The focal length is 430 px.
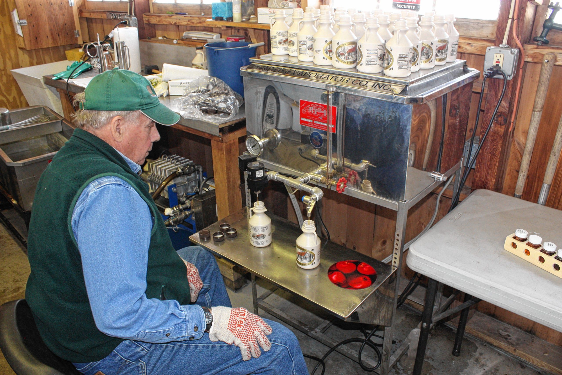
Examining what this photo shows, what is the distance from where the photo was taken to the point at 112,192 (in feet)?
3.32

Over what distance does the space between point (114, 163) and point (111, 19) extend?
108 inches

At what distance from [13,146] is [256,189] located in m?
2.14

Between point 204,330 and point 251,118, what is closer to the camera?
point 204,330

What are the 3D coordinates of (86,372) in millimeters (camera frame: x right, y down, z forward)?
(-540, 513, 1189)

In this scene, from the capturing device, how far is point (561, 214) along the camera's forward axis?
57.7 inches

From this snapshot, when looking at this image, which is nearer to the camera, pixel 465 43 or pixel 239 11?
pixel 465 43

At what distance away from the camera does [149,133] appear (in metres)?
1.27

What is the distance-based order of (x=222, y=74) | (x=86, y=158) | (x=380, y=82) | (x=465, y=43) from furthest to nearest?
(x=222, y=74) > (x=465, y=43) > (x=380, y=82) > (x=86, y=158)

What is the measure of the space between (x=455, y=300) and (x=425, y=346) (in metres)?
0.66

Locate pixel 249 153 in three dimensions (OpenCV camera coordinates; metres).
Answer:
(-0.13, -0.14, 1.75)

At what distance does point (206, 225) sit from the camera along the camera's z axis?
2.27 m

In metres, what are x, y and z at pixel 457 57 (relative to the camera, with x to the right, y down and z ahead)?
(0.71, -0.52, 1.72)

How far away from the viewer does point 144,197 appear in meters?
1.12

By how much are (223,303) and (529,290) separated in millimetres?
1056

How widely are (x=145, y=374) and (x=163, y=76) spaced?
1733 mm

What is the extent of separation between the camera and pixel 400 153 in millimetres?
1286

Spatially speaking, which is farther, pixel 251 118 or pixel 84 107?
pixel 251 118

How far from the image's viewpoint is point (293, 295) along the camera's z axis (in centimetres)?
231

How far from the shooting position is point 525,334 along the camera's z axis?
74.9 inches

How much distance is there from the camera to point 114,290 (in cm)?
100

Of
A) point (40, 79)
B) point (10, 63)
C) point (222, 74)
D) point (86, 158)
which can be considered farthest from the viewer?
point (10, 63)

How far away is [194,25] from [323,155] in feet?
5.50
